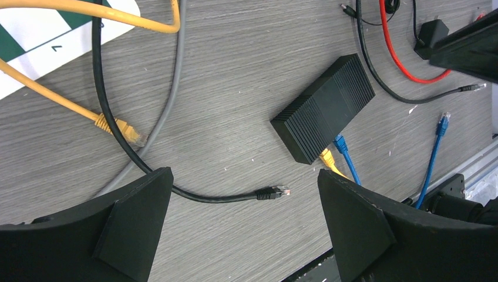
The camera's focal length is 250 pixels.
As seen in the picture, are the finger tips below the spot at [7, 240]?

No.

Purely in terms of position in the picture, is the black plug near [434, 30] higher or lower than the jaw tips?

Higher.

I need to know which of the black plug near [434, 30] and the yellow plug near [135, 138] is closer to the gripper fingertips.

The yellow plug.

